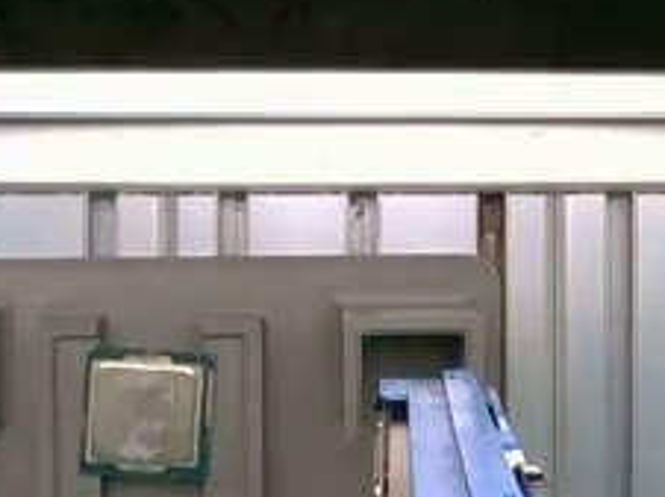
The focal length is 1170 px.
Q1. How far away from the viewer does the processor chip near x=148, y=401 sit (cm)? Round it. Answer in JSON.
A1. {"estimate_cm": 33}

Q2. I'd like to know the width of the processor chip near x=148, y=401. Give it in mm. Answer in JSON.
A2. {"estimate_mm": 35}

